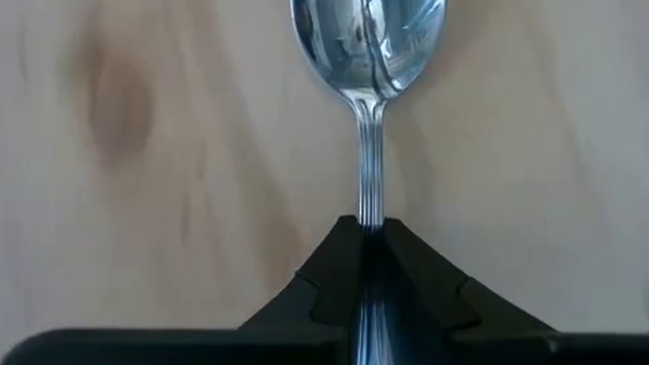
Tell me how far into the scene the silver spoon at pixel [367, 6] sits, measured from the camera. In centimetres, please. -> 9.9 centimetres
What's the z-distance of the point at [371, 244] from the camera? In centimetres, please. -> 10.1 centimetres
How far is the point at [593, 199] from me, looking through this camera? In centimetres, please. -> 10.6 centimetres
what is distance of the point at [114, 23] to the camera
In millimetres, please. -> 103 millimetres
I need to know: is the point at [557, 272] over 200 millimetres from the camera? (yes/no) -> no
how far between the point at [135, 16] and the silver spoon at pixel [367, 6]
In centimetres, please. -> 5.5 centimetres
